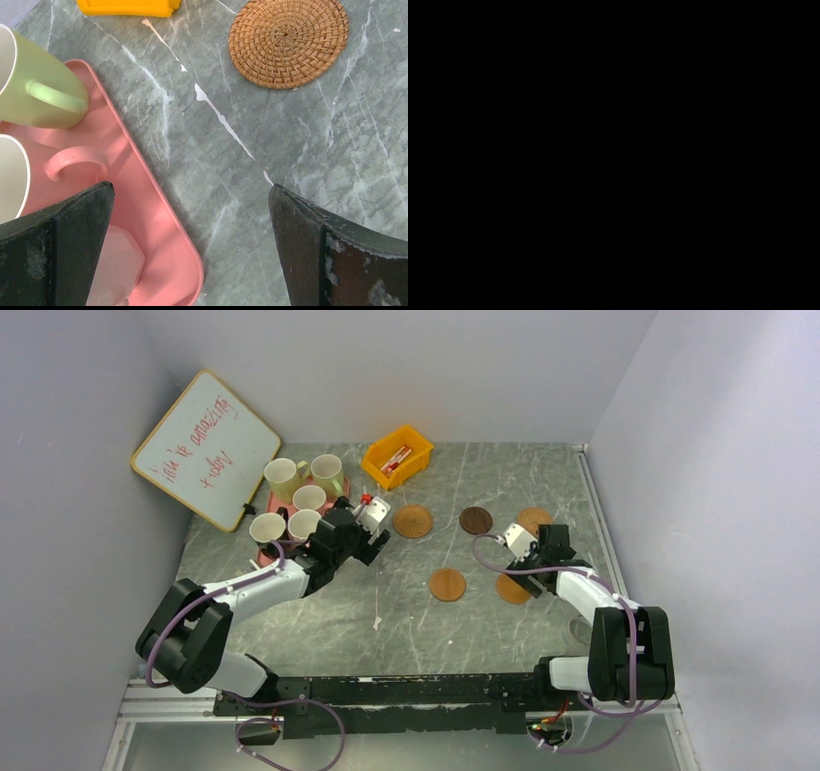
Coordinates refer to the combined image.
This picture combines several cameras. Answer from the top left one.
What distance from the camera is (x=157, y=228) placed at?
0.26 meters

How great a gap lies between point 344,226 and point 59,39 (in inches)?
15.89

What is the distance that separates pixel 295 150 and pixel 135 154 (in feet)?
0.52

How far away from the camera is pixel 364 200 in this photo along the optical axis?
0.22 m

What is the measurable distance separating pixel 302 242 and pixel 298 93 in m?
0.18

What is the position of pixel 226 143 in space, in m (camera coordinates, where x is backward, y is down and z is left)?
(-0.262, -0.009, -0.021)

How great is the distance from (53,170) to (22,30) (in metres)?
0.30

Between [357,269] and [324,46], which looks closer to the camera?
[357,269]

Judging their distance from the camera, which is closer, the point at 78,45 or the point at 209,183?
the point at 209,183

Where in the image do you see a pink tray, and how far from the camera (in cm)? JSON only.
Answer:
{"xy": [155, 211], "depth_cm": 26.8}

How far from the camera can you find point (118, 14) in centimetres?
30.4

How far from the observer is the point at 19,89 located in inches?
9.02

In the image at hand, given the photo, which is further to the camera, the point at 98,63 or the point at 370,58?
the point at 98,63

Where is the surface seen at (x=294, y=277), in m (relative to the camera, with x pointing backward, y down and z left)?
(-0.108, 0.049, -0.036)

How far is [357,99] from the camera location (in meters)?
0.23

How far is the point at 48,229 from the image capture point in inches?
3.40

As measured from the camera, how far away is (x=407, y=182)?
210 millimetres

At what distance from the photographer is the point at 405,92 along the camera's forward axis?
0.726 ft
